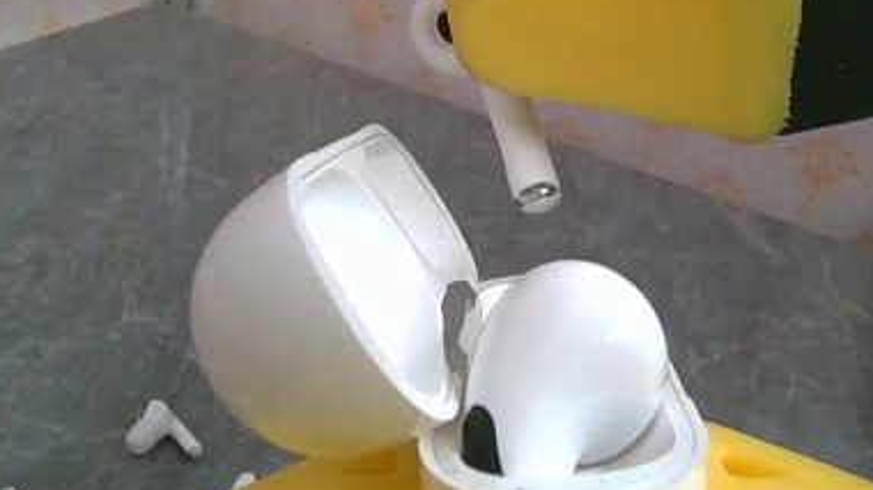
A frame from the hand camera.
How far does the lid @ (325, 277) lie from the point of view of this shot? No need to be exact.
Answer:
~2 inches
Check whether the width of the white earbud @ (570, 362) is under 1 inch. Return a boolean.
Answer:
true
